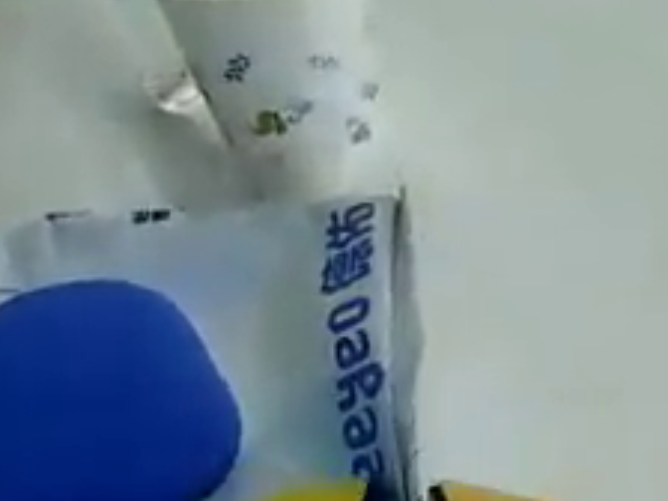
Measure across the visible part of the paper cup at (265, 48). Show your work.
Physical size ≈ 5.1 cm
Edges: (183, 52), (367, 45)
Size in the image = √((367 − 183)² + (52 − 45)²) = 184 px
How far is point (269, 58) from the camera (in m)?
0.160
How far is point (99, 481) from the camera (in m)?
0.135
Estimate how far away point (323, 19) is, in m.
0.156
